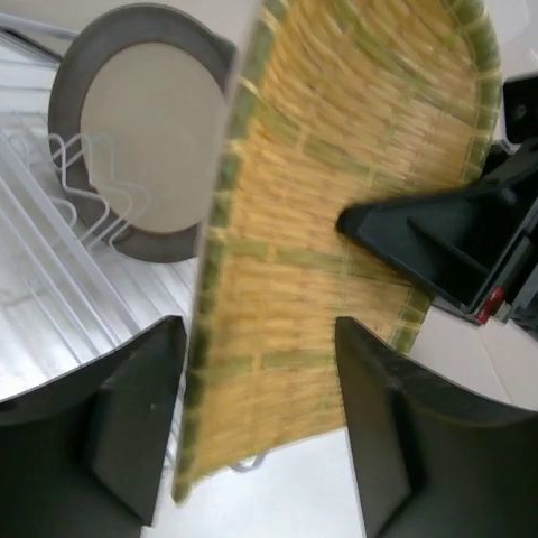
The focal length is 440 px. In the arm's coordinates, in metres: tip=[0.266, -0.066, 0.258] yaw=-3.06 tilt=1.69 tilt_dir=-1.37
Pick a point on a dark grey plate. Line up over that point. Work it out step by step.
Dark grey plate: pixel (127, 27)
Spot straight below the gripper: (227, 344)
Offset right in the picture ≈ -0.102 m
Offset up in the picture ≈ 0.315 m
Picture right, in the arm's axes = (cos(yaw), sin(yaw)) = (cos(-3.06), sin(-3.06)) = (-0.997, -0.082)
Picture up, in the arm's axes = (-sin(yaw), cos(yaw)) = (0.082, -0.997)
Move = offset right · picture right + offset up · picture up = -0.102 · (-0.997, -0.082) + 0.315 · (0.082, -0.997) = (0.128, -0.306) m
New position = tip + move = (0.266, -0.066) + (0.128, -0.306) = (0.394, -0.372) m
Distance to move = √(0.128² + (-0.306)²) = 0.332 m
Lined up before the move (within 0.02 m)? 0.332 ≥ 0.02, so no
